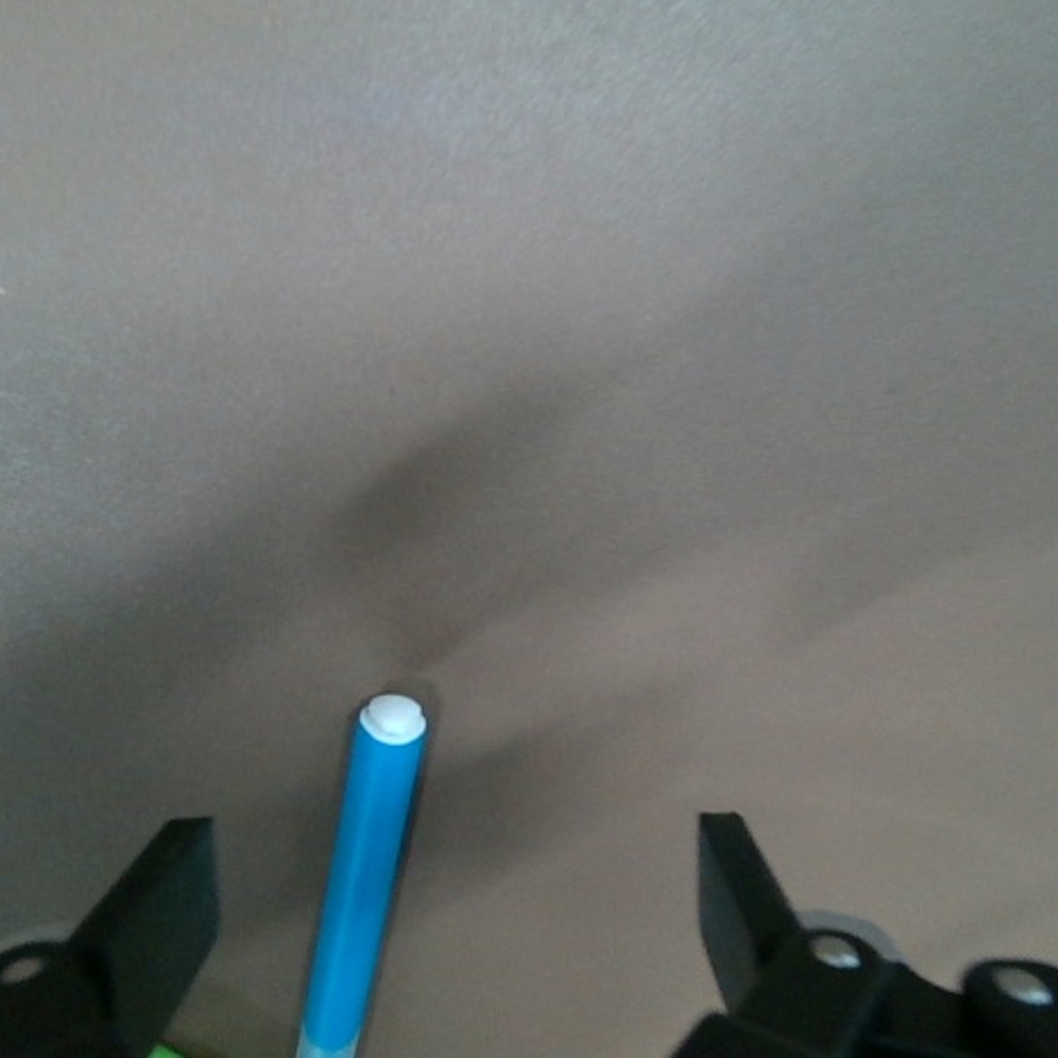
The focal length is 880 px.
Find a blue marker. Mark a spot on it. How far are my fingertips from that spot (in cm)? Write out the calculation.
Where the fingertips would meet: at (457, 836), depth ≈ 16.4 cm
Blue marker: at (390, 728), depth ≈ 20.0 cm
Forward = object depth − fingertip depth = 20.0 − 16.4 = 3.6 cm
Right of the fingertips ≈ -1.8 cm
Down from the fingertips ≈ -1.2 cm
Distance = √(forward² + right² + down²) = √(3.6² + (-1.8)² + (-1.2)²) = 4.2 cm
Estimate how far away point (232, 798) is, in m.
0.213
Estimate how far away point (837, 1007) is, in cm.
9.6
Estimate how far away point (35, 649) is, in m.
0.196
